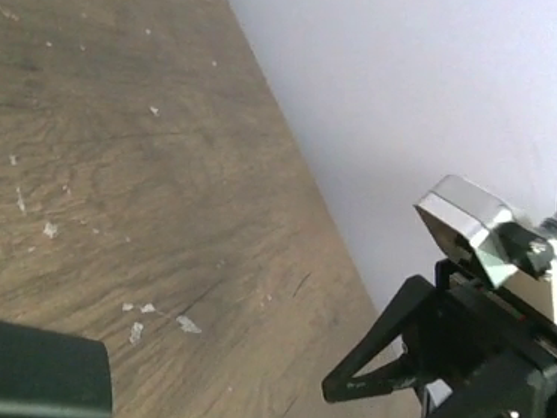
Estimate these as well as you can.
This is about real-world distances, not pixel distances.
How far is the spot at [111, 38] from the spot at [72, 178]?

About 0.149 metres

Let me know the depth of the spot at [111, 38].

About 0.419 metres

How much distance separates the camera from the spot at [30, 170]?

About 0.286 metres

Please tell me whether the spot at [72, 178] or the spot at [548, 293] is farther from the camera.

The spot at [72, 178]

Please tell me the depth of the spot at [142, 391] as seen from the camera.

About 0.284 metres

So is the spot at [377, 338] further from the camera than 0.2 metres, would you say? (Y/N)

Y

So how far away from us is the spot at [212, 366] in this picture?

About 0.351 metres

